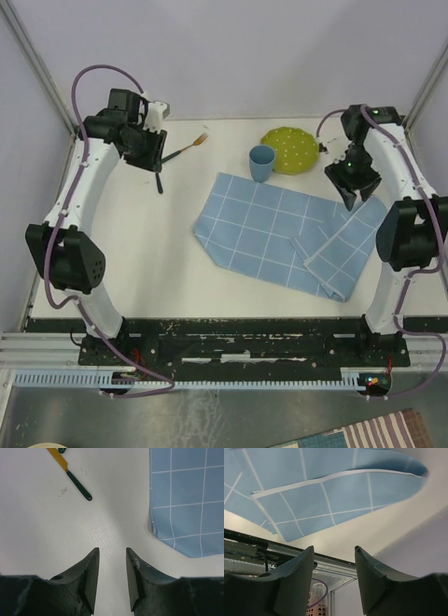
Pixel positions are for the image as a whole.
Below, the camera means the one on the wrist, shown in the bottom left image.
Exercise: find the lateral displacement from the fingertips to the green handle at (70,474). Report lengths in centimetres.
left: 9.7
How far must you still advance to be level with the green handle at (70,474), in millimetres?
223
